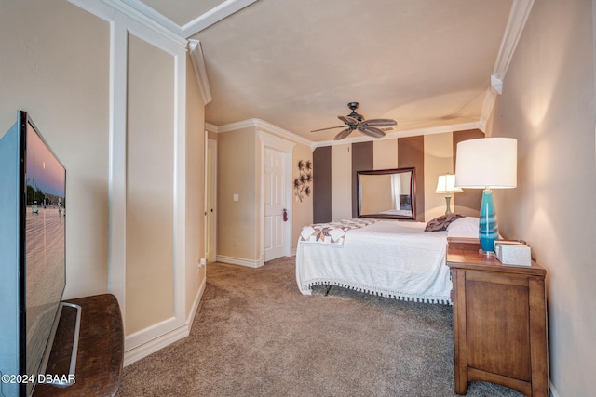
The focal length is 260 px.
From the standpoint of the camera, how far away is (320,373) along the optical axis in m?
1.64

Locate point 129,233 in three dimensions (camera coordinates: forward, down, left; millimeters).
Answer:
(1736, 237, 1125)

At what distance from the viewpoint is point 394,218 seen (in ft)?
16.3

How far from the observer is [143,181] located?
1819 mm

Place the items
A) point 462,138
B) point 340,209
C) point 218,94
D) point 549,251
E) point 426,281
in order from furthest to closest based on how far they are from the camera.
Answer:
point 340,209, point 462,138, point 218,94, point 426,281, point 549,251

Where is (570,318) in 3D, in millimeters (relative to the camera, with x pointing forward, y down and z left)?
(1188, 550, -1247)

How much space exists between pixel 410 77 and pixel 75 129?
2.93m

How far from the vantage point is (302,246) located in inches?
120

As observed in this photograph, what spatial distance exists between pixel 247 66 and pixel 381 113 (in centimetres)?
226

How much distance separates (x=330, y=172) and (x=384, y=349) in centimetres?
417

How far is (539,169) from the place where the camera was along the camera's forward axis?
5.05 ft

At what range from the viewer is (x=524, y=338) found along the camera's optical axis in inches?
53.1

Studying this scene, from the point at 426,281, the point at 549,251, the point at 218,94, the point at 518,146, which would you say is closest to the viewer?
the point at 549,251

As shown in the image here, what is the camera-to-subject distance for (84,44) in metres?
1.51

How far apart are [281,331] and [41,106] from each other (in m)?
2.14

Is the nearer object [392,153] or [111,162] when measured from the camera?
[111,162]

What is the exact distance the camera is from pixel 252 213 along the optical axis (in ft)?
13.9

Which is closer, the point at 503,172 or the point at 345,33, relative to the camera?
the point at 503,172

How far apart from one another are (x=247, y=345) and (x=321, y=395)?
0.71 metres

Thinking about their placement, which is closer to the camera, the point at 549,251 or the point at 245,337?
the point at 549,251

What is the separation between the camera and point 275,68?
8.45 ft

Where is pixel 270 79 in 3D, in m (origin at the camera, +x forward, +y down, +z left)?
(2.81, -1.29, 0.30)

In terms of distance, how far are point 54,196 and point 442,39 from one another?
2.71m
